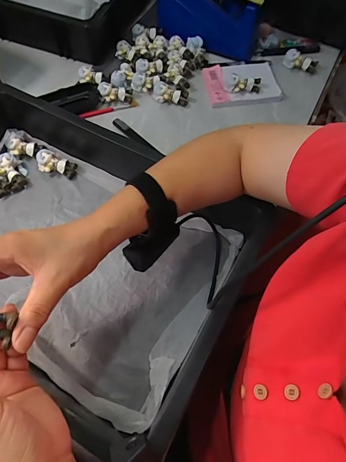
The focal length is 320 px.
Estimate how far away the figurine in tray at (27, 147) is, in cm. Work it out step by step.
Endpoints: (9, 138), (44, 148)
Physical span ≈ 5.8 cm
Apparent span = sqrt((44 - 9)^2 + (148 - 138)^2) = 36 px
Depth = focal length * physical span / apparent span = 320 * 5.8 / 36 = 51.6 cm
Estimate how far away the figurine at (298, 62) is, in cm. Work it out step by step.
Endpoints: (284, 56), (316, 66)
Physical span ≈ 6.2 cm
Apparent span = sqrt((316 - 284)^2 + (66 - 56)^2) = 34 px
Depth = focal length * physical span / apparent span = 320 * 6.2 / 34 = 58.4 cm
